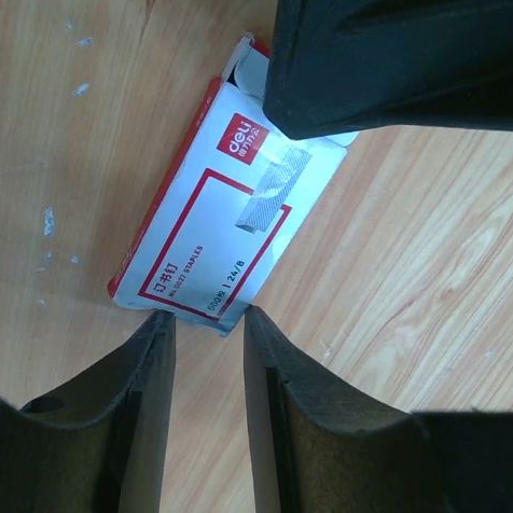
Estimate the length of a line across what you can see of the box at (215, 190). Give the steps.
Physical size ≈ 4.0 cm
Opposite edges: (172, 162), (292, 239)
Size in pixels = √((292 − 172)² + (239 − 162)²) = 143 px
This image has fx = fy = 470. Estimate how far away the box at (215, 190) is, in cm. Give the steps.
Distance from the camera = focal length × physical size ÷ size in pixels = 470 × 4.0 ÷ 143 = 13.1 cm
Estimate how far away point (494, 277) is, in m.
0.166
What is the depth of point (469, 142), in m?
0.138
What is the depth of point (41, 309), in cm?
14.4
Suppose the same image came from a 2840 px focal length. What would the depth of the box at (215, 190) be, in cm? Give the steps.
Distance from the camera = focal length × physical size ÷ size in pixels = 2840 × 4.0 ÷ 143 = 79.4 cm
